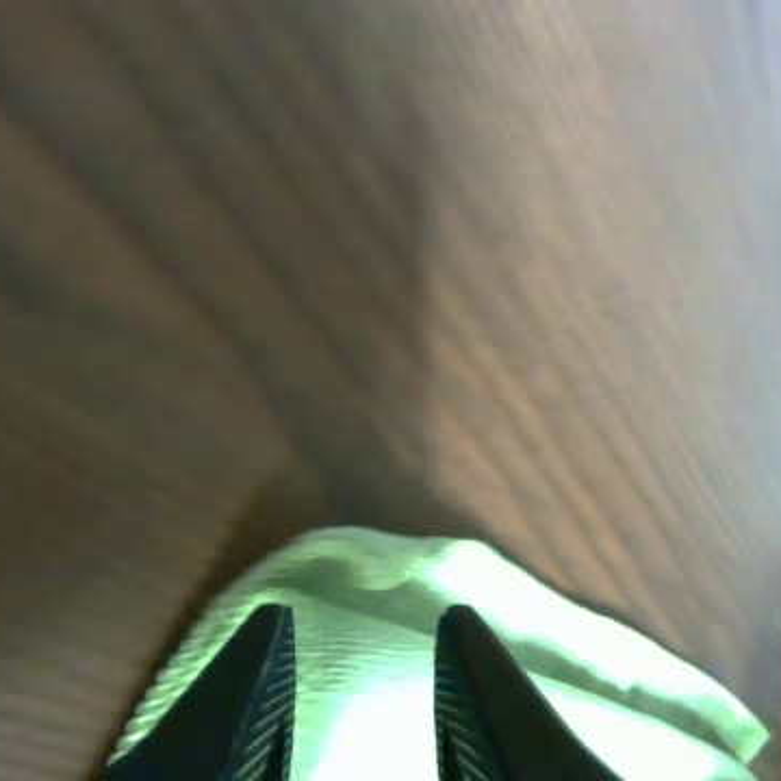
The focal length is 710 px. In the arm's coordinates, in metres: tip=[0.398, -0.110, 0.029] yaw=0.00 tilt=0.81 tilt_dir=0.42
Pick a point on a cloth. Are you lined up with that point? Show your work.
Cloth: at (369, 584)
Going straight down, the gripper lands at: (188, 552)
Gap right in the picture ≈ 0.040 m
Gap up in the picture ≈ -0.016 m
Picture right, in the arm's axes = (cos(yaw), sin(yaw)) = (cos(0.00), sin(0.00)) = (1.000, 0.000)
Picture up, in the arm's axes = (-sin(yaw), cos(yaw)) = (0.000, 1.000)
Move = gap right × picture right + gap up × picture up = 0.040 × (1.000, 0.000) + (-0.016) × (0.000, 1.000) = (0.040, -0.016) m
Target = tip + move = (0.398, -0.110) + (0.040, -0.016) = (0.438, -0.126) m
Length of the move = √(0.040² + (-0.016)²) = 0.043 m
Lined up (within 0.02 m)? 0.043 ≥ 0.02, so no
